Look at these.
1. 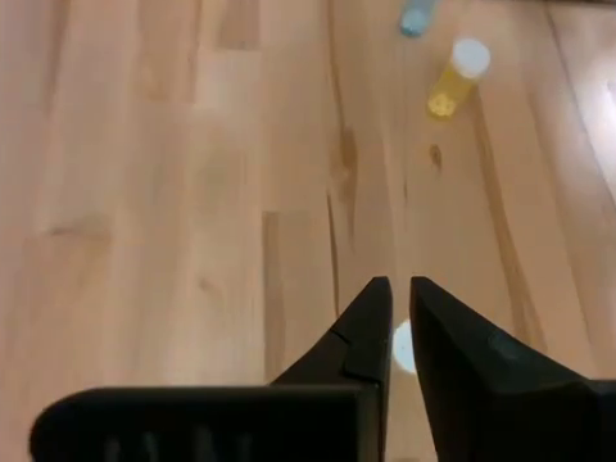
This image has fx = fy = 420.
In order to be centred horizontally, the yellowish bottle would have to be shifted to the left.
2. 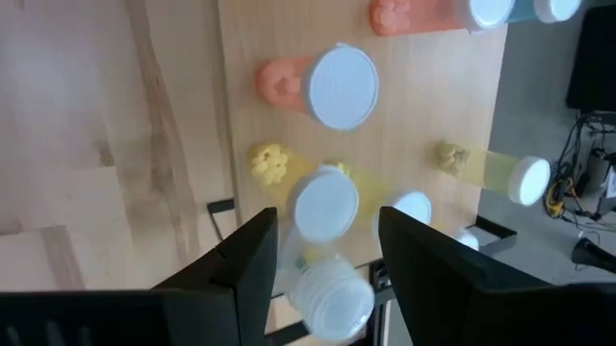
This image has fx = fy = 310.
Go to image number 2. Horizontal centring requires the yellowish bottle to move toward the left.
